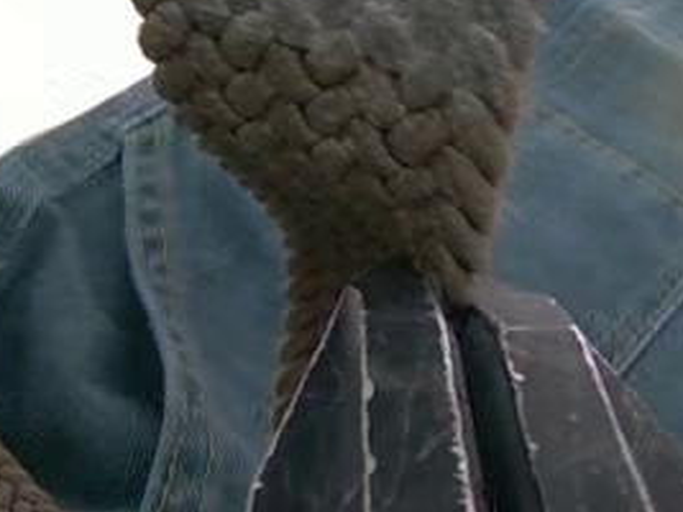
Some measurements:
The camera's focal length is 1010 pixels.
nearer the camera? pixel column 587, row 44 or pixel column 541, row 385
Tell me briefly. Should be pixel column 541, row 385.
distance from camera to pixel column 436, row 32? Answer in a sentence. I'd say 3.4 inches.
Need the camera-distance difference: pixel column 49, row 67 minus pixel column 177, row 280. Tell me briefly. Estimated 2.1 inches.
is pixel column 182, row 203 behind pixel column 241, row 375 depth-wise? yes
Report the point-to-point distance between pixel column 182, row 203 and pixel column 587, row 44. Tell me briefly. ~6.3 inches
